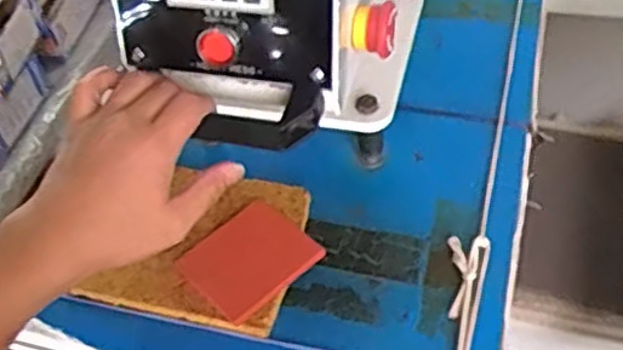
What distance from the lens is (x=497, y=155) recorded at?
26.60 inches

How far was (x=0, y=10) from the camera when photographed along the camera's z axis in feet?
3.36

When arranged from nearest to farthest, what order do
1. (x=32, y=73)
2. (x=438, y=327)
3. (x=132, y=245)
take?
1. (x=132, y=245)
2. (x=438, y=327)
3. (x=32, y=73)

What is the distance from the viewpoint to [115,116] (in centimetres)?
46.4

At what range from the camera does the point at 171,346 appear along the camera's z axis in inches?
22.94

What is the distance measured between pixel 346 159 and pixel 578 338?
1.037 feet

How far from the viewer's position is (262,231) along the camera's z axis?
24.54 inches

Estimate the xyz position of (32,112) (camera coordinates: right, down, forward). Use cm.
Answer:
(-40.6, -9.2, 107.2)

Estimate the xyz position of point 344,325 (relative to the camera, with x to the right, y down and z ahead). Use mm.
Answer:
(25, 115, 583)

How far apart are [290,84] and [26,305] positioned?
8.77 inches

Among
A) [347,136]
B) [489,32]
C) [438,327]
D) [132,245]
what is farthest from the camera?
[489,32]

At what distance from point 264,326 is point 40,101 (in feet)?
2.17

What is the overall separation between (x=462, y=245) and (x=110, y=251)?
294mm

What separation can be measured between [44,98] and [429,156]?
0.66m

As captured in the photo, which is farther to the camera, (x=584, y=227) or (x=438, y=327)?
(x=584, y=227)

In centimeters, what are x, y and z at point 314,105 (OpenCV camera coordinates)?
(0.2, -4.6, 50.2)

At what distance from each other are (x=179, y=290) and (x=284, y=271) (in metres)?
0.09

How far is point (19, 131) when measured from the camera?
106.2 cm

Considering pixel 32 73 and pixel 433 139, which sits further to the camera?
pixel 32 73

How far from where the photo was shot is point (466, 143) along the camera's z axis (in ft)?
2.26

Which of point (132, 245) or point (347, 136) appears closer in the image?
point (132, 245)

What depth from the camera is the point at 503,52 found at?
0.77m

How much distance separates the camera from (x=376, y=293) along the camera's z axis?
601mm
